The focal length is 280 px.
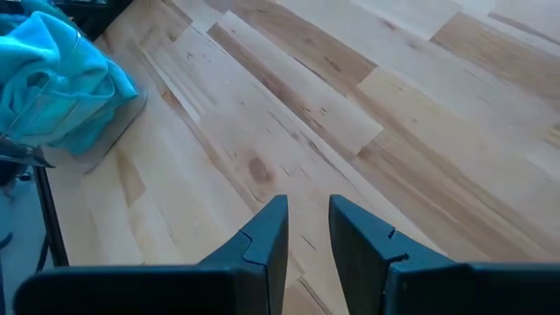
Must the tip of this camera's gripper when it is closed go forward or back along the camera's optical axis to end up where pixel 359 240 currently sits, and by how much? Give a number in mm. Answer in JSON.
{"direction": "back", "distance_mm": 36}

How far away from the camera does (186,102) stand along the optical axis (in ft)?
1.166

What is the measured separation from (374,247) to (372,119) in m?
0.204

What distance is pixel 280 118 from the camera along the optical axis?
292mm

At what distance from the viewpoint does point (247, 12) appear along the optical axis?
370 millimetres

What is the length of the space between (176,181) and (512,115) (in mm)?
317

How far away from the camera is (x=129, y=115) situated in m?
0.392

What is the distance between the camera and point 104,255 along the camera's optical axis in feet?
1.056

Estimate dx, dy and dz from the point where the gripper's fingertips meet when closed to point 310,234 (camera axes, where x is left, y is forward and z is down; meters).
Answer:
(-0.011, 0.131, 0.046)

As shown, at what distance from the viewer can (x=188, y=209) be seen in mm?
298

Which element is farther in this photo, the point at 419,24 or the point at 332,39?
the point at 332,39

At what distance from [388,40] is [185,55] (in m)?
0.265

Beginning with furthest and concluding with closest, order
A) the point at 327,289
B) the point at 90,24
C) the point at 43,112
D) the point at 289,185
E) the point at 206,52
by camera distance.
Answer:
1. the point at 90,24
2. the point at 206,52
3. the point at 43,112
4. the point at 289,185
5. the point at 327,289

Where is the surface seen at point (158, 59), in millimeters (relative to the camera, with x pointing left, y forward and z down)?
(183, 410, -143)

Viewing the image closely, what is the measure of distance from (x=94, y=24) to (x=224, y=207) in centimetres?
45.0

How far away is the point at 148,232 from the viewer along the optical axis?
30.8 cm

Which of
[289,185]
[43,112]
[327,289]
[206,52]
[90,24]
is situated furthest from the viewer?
[90,24]

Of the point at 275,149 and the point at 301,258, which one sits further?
the point at 275,149

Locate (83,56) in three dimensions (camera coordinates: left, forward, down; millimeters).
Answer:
(224, 313, -113)

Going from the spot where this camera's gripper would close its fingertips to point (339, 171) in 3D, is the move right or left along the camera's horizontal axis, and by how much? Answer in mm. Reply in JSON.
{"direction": "right", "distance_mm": 37}

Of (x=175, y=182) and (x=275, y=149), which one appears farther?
(x=175, y=182)

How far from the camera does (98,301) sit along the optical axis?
0.113 feet

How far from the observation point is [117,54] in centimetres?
46.0

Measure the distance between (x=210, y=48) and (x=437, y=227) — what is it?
332 millimetres

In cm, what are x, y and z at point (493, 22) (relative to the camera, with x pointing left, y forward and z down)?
(-17.8, 24.1, -11.6)

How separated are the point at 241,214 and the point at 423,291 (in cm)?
23.5

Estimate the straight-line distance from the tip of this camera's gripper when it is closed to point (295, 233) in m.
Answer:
0.144
